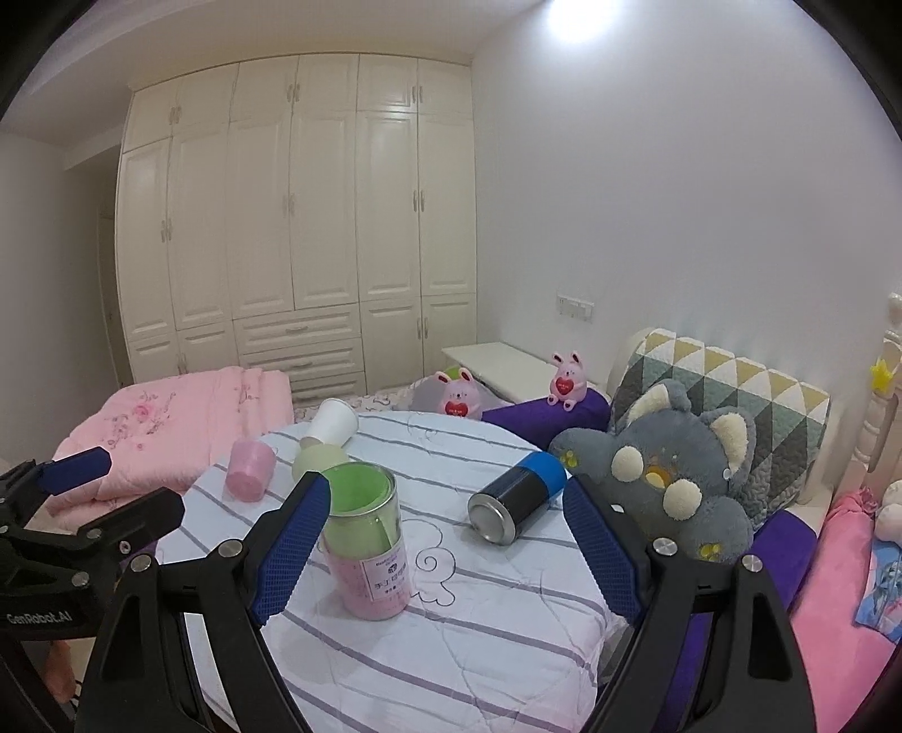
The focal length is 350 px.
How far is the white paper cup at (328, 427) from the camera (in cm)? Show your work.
Real span ≈ 6.1 cm
Opposite edges: (313, 418), (348, 439)
Span in pixels = √((348 - 313)² + (439 - 418)²) = 41 px
Depth = focal length · real span / span in pixels = 350 · 6.1 / 41 = 52.1 cm
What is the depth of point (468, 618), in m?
0.25
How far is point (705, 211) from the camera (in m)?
0.75
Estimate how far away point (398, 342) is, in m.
2.19
